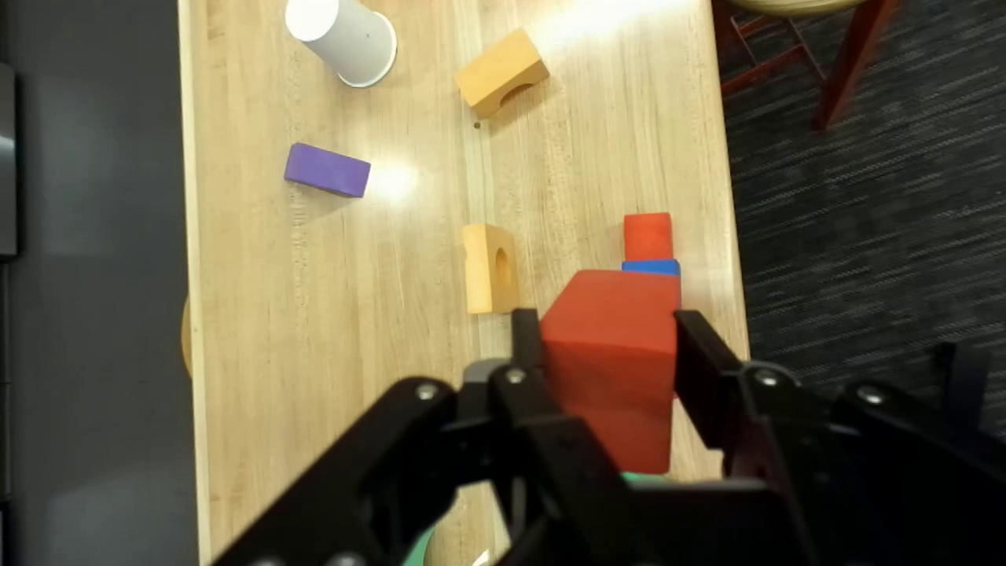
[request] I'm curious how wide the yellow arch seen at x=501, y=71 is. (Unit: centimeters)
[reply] Approx. 4.5 centimeters.
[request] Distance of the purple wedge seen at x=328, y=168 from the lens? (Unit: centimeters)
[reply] Approx. 58.0 centimeters.
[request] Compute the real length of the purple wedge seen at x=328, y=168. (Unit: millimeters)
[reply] Approx. 81 millimeters.
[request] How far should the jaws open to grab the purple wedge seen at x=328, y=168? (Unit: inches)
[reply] Approx. 1.6 inches.
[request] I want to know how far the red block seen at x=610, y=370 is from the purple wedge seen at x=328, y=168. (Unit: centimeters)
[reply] Approx. 50.0 centimeters.
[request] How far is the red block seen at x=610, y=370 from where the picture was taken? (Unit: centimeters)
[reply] Approx. 14.4 centimeters.
